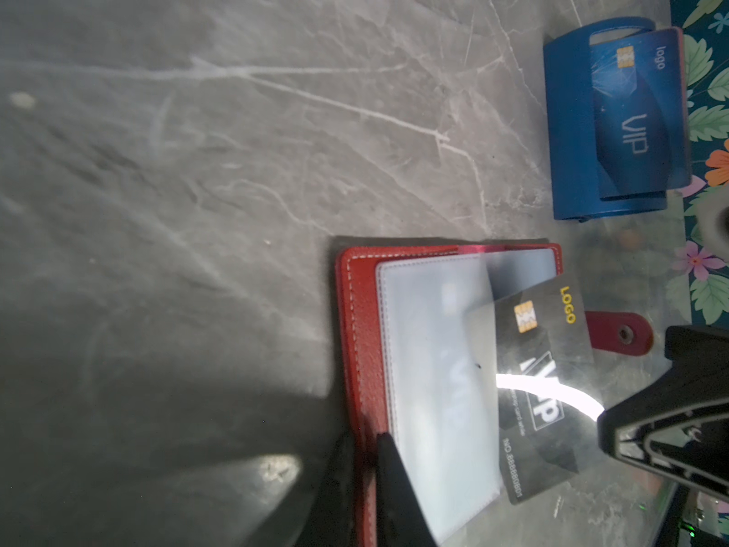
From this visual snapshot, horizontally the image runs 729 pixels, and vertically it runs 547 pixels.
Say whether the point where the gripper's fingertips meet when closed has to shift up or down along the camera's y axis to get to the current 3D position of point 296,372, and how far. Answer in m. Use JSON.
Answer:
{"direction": "up", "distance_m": 0.025}

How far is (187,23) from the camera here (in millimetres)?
77

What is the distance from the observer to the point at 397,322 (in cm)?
9.9

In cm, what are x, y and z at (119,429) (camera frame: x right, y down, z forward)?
(-5.3, 3.1, 6.5)

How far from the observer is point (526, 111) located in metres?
0.180

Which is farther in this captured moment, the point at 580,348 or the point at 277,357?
the point at 580,348

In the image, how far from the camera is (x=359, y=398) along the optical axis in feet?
0.302

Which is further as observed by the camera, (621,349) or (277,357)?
(621,349)

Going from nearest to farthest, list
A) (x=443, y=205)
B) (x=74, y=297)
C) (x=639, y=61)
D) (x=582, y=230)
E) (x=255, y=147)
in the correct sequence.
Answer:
(x=74, y=297) → (x=255, y=147) → (x=443, y=205) → (x=639, y=61) → (x=582, y=230)

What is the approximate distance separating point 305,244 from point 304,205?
1.1 cm

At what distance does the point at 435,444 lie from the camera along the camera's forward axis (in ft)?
0.350

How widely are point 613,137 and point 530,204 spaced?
6.7 centimetres

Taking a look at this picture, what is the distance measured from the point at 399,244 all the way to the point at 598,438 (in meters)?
0.123

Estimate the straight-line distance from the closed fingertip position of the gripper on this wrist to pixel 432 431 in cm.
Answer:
2.6

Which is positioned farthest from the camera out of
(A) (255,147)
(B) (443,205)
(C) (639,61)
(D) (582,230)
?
(D) (582,230)

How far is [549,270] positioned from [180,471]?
0.182 meters

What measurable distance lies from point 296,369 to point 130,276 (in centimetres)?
4.6

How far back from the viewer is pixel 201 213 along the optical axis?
77mm

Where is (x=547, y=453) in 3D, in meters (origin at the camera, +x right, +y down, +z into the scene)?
(0.082, 0.075, 0.134)

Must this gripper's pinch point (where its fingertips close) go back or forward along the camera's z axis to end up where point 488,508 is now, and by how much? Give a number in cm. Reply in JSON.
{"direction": "forward", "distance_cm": 4.7}

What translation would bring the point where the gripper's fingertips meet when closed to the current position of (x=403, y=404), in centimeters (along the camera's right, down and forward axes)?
(1.3, -1.2, 0.5)

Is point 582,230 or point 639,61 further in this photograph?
point 582,230

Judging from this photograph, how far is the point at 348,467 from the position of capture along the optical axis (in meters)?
0.079

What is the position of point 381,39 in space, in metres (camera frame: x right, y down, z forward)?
(0.006, -0.082, 0.115)

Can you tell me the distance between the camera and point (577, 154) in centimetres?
18.9

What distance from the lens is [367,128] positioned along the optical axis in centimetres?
10.8

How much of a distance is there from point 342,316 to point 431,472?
6.3 cm
